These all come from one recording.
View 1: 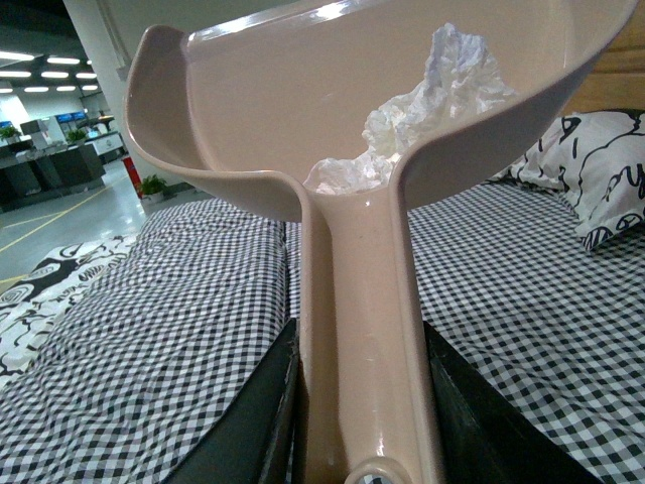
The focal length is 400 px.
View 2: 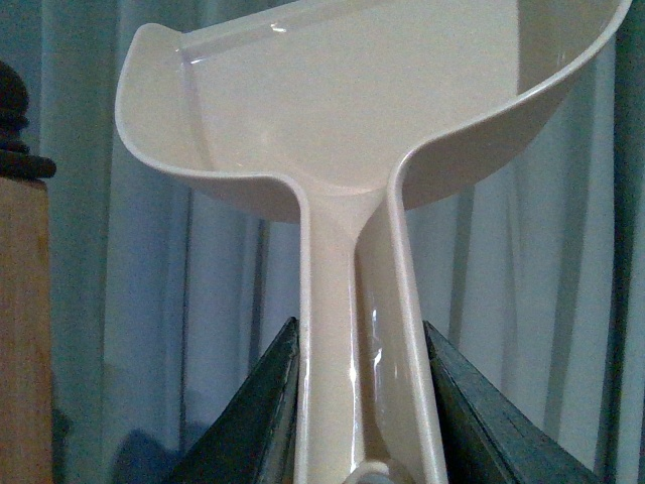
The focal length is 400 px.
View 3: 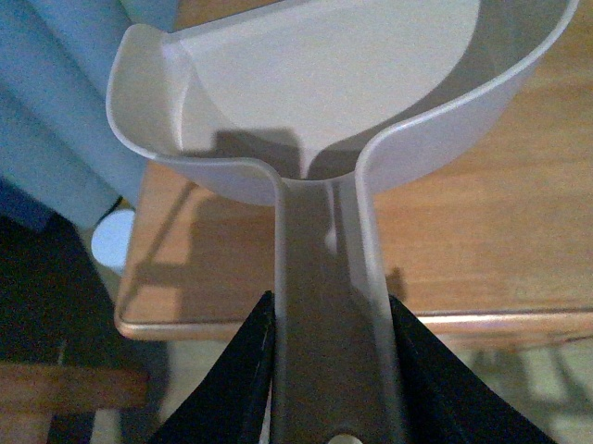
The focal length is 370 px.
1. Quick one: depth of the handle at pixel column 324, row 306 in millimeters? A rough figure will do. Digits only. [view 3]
101
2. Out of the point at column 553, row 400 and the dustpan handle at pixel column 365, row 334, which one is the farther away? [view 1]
point at column 553, row 400
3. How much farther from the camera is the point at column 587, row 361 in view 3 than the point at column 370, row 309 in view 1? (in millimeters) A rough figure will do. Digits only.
499
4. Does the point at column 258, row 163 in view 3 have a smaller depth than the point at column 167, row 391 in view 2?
yep
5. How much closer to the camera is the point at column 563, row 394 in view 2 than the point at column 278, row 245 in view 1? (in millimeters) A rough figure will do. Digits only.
376
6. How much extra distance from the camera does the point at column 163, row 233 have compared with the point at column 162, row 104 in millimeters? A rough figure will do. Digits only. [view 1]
1074
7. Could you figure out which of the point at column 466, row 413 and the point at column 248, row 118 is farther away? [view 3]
point at column 248, row 118
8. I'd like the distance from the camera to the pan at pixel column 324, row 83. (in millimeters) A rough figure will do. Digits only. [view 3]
203
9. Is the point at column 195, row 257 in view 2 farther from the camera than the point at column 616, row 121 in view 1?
nope
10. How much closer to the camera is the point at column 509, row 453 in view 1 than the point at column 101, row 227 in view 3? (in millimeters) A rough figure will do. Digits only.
596
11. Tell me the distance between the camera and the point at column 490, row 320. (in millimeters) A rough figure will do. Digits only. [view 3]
220
